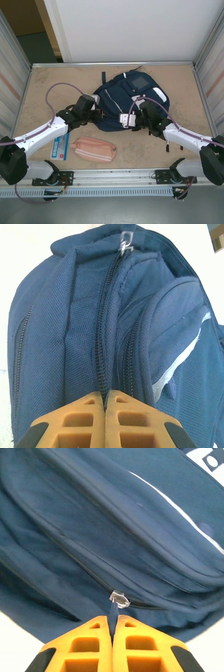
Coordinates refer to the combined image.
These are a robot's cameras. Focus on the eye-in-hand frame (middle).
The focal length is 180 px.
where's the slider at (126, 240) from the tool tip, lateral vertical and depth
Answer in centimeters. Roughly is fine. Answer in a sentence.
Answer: Move 2 cm right, 7 cm up and 12 cm forward.
